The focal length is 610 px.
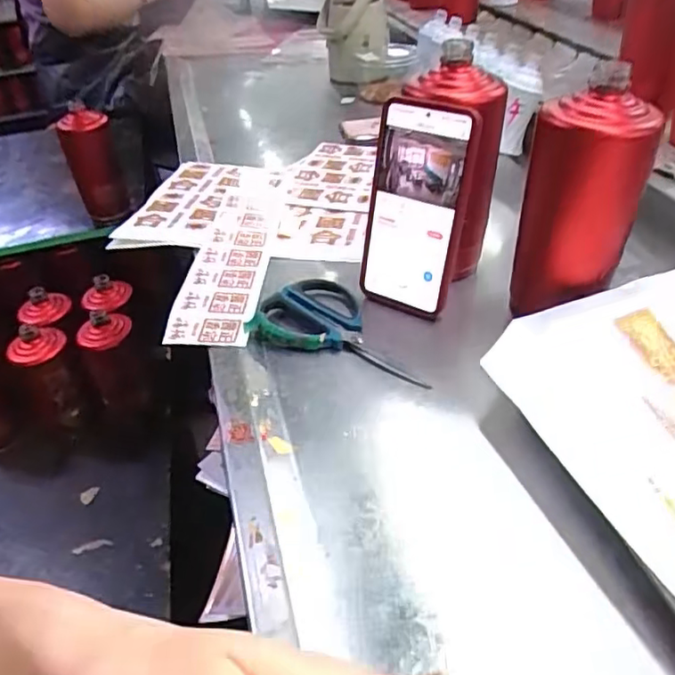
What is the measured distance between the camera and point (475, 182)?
501 mm

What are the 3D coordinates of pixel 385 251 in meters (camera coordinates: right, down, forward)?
(0.041, -0.073, 0.524)

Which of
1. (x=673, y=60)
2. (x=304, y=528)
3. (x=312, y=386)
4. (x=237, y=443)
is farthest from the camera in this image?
(x=673, y=60)

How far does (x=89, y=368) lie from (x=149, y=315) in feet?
0.589

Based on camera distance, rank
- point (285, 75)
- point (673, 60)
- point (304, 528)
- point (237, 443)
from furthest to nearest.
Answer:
point (285, 75), point (673, 60), point (237, 443), point (304, 528)

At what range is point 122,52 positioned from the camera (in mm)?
1473

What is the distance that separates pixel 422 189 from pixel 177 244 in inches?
10.96

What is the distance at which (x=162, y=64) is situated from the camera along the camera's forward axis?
122.2cm

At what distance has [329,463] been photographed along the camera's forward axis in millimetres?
407

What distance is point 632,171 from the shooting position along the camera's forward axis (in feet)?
1.442

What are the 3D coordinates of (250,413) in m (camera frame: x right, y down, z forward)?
(-0.062, 0.054, 0.438)

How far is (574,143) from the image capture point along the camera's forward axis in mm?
447

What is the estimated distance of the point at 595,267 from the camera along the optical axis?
495mm

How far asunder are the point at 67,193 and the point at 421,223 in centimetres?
98.5

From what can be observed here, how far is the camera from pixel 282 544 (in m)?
0.355

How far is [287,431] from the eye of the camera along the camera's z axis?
1.407ft

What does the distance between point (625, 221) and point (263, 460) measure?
32.3cm

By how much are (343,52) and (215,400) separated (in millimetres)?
942

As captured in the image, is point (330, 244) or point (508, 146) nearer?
point (330, 244)

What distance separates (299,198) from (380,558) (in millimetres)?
485

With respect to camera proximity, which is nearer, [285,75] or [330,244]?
[330,244]

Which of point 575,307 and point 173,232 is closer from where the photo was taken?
point 575,307

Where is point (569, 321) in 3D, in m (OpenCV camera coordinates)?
(0.176, -0.012, 0.464)
